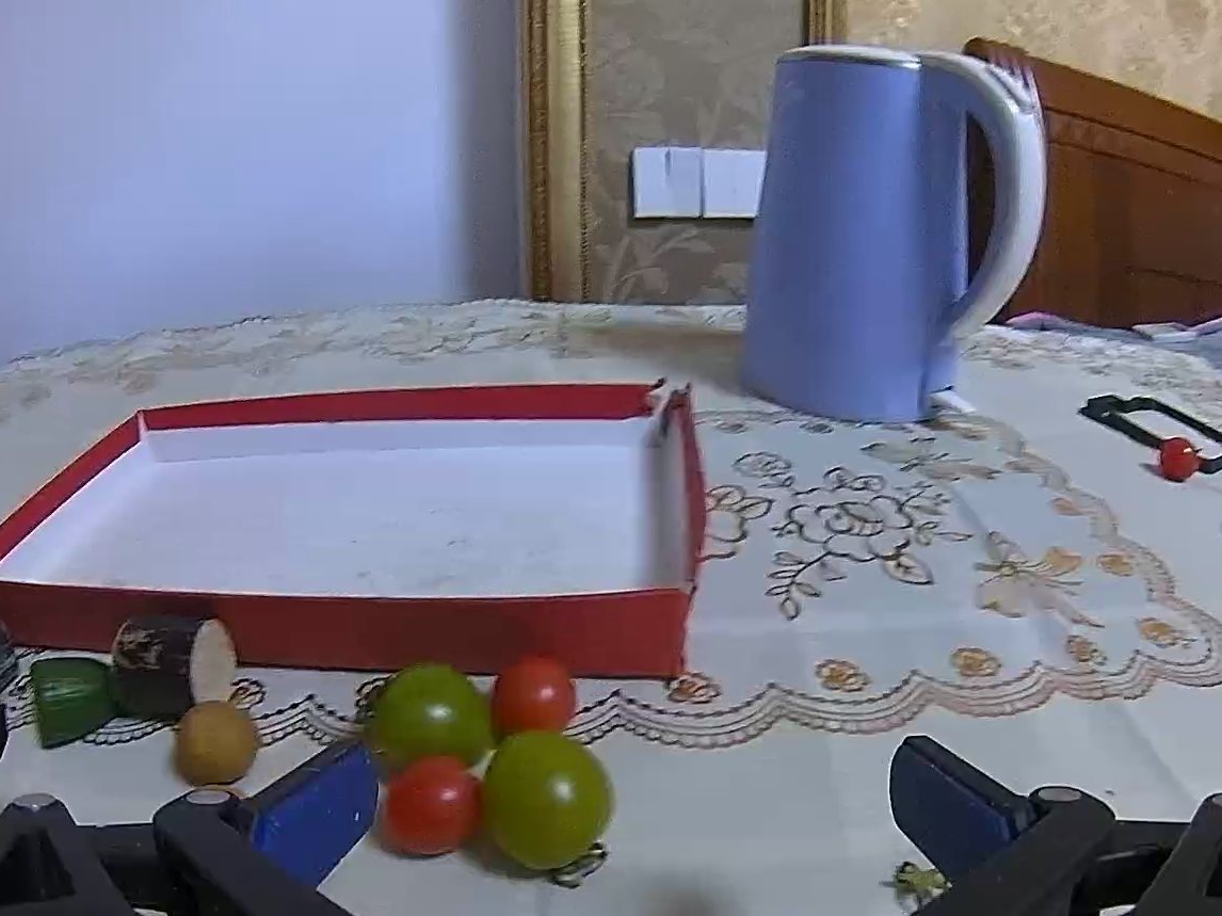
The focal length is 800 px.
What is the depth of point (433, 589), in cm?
31.0
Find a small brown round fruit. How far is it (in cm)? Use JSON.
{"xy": [214, 737], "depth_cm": 21.0}
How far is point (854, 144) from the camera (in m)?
0.403
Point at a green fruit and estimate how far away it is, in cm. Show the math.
Location: (546, 785)
Edges: (492, 759), (595, 840)
Size in pixels = sqrt((595 - 492)^2 + (840 - 759)^2) = 131 px
Actual size ≈ 3.3 cm
Depth = focal length * actual size / size in pixels = 800 * 3.3 / 131 = 20.2 cm
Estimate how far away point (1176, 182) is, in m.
1.004
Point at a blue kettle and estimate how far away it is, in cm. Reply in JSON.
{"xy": [866, 299], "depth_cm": 44.0}
